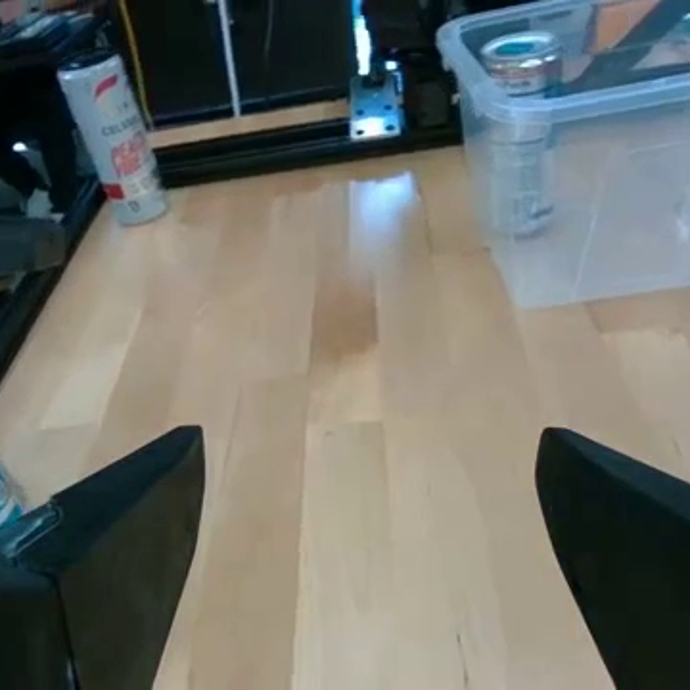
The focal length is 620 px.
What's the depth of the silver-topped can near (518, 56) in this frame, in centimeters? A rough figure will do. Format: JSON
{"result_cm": 41}
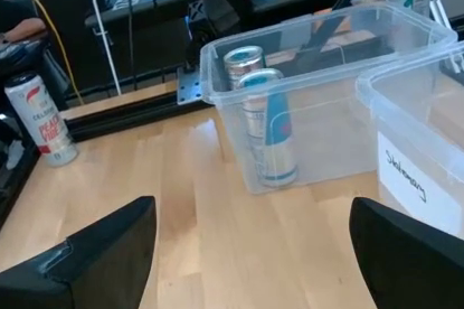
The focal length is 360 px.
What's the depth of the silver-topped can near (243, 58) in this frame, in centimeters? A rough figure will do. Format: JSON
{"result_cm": 46}
